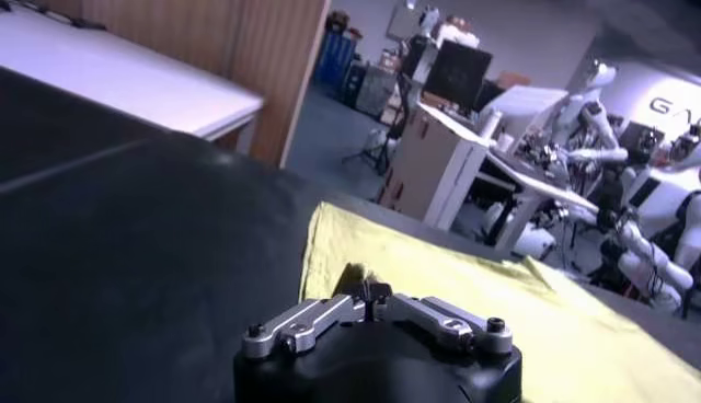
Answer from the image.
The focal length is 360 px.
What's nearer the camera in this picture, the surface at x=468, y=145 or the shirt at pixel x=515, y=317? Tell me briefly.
The shirt at pixel x=515, y=317 is nearer.
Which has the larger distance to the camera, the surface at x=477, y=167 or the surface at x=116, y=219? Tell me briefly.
The surface at x=477, y=167 lies farther out.
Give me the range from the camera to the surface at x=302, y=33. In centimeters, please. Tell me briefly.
About 99.7 cm from the camera.
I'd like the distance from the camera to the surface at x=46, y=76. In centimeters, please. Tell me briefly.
Approximately 63.1 cm.
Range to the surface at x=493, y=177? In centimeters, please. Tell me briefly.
389.5 cm.
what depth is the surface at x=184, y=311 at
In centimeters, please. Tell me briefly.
Somewhere near 29.3 cm.
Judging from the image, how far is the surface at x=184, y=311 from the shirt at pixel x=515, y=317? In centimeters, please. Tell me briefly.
Straight line: 39.5 cm.
